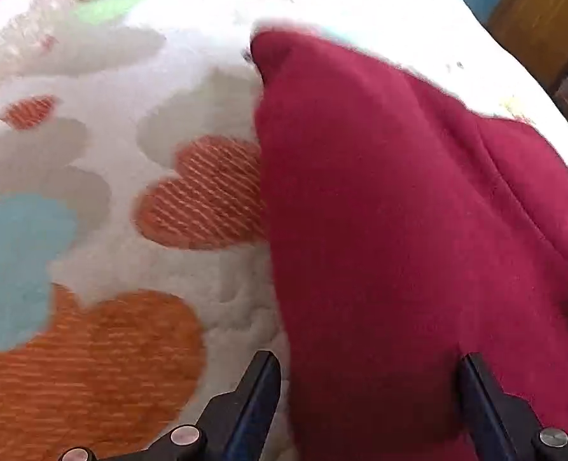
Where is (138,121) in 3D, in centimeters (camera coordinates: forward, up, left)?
(23.8, 7.2, 9.7)

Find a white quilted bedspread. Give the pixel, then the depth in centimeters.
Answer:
(74,311), 14.8 centimeters

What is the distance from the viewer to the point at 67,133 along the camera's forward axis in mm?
223

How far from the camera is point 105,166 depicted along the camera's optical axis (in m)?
0.210

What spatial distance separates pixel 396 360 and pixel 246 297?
7.6 centimetres

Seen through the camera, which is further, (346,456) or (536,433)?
(346,456)

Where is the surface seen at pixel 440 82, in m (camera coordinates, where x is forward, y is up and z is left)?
(0.339, 0.148, -0.144)

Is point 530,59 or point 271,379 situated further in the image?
point 530,59

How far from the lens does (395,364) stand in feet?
0.343

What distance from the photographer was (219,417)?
0.085m

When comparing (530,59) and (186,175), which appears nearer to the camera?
(186,175)

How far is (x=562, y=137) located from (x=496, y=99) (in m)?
0.103

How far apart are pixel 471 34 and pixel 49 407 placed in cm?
64.7

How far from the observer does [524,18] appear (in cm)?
221.3

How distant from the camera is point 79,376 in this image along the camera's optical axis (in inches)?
5.15

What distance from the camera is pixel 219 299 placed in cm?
16.1

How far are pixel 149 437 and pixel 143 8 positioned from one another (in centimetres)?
38.6

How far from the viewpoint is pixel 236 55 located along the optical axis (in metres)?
0.306
